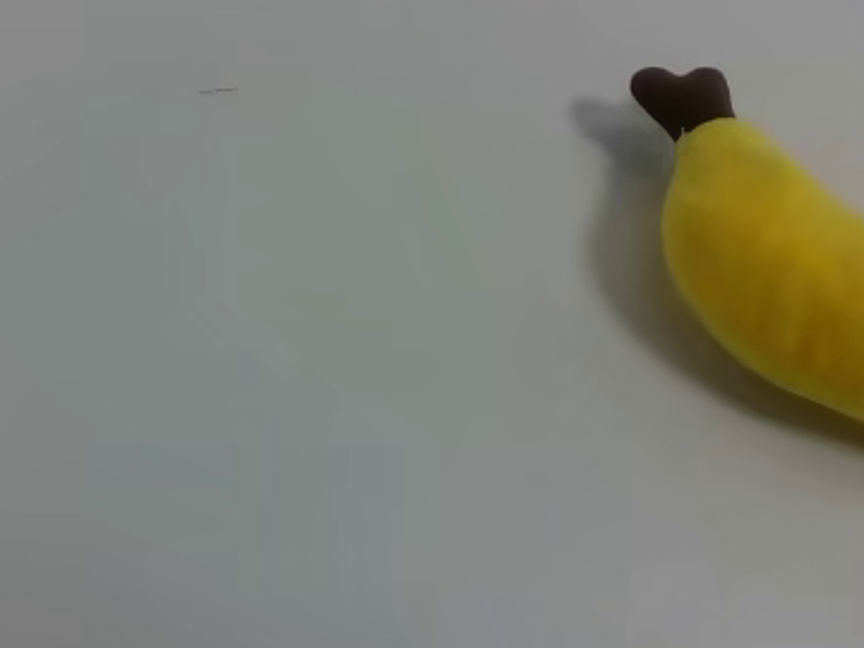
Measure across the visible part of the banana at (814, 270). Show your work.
True span ~ 5.0 cm
Edge pixels: (747, 367), (856, 211)
Span in the image = sqrt((856 - 747)**2 + (367 - 211)**2) = 190 px
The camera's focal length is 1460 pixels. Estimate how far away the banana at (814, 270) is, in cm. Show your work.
Distance from the camera = focal length * true span / span in the image = 1460 * 5.0 / 190 = 38.4 cm
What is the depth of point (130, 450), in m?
0.396
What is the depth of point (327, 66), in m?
0.470
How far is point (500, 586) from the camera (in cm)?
37.6
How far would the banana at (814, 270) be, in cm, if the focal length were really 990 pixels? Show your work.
Distance from the camera = focal length * true span / span in the image = 990 * 5.0 / 190 = 26.1 cm
